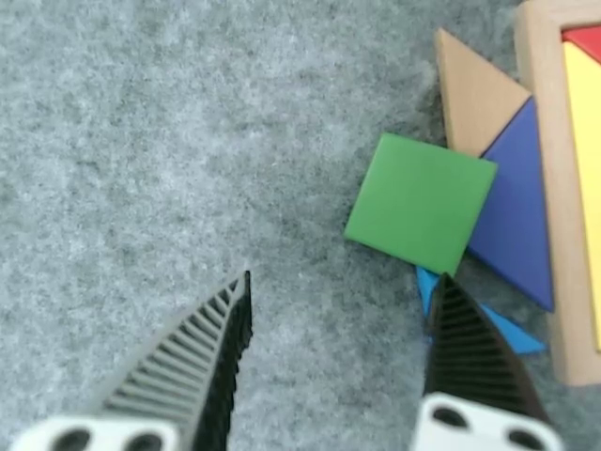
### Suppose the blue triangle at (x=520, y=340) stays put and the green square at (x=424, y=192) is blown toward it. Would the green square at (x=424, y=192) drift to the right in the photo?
Yes.

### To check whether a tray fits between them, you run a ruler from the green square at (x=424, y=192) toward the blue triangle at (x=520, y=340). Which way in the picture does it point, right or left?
Right.

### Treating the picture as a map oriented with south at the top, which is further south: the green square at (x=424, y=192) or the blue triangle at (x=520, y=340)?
The green square.

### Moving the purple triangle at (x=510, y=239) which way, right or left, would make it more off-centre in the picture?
Right.

